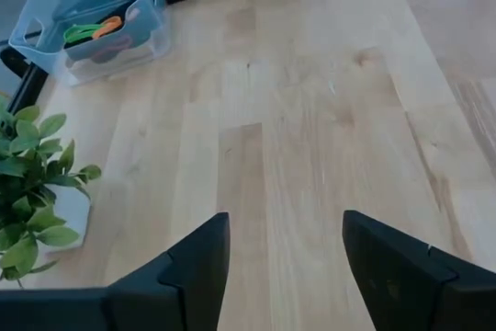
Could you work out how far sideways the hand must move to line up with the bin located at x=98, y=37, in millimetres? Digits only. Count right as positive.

-219

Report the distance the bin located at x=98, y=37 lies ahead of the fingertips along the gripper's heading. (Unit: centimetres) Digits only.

32.5

